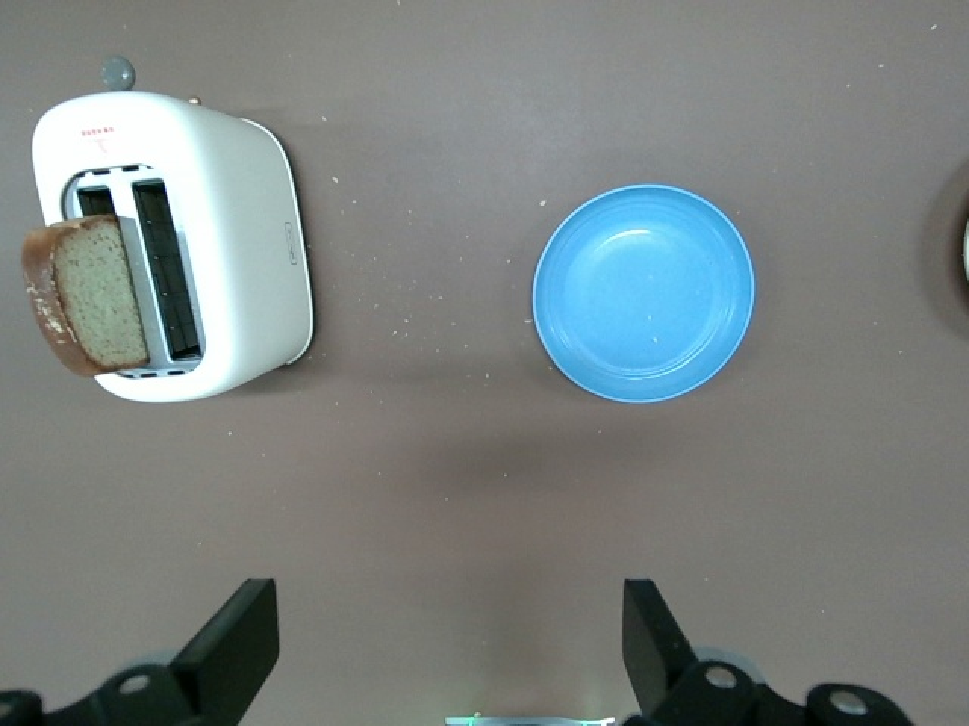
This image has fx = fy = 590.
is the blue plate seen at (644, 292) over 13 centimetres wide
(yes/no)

yes

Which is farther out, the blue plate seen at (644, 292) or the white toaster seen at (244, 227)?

the blue plate

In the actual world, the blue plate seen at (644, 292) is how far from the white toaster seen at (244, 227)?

34.9 centimetres

